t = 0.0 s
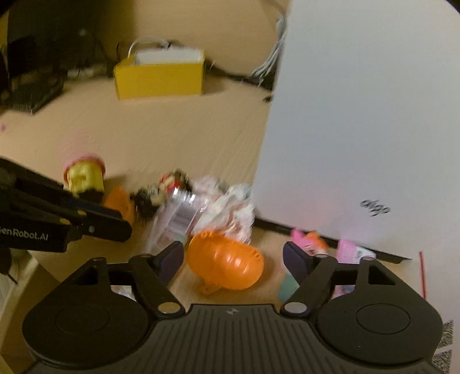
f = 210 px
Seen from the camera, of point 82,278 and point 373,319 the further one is point 82,278.
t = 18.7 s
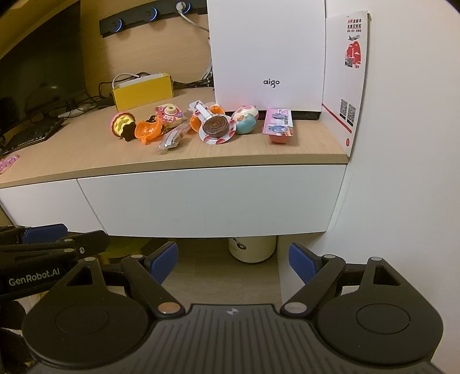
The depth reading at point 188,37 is 613 mm.
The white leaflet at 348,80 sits 248 mm from the camera.
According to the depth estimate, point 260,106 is 396 mm from the camera.
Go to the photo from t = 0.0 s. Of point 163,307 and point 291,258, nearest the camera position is point 163,307.
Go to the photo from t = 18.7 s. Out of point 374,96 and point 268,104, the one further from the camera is point 268,104.
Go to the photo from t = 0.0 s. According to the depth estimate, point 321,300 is 64 mm from the camera.
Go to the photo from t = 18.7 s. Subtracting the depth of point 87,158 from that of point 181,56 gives 306 mm.
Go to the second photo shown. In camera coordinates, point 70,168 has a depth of 338 mm.
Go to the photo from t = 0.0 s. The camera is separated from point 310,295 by 63 mm.
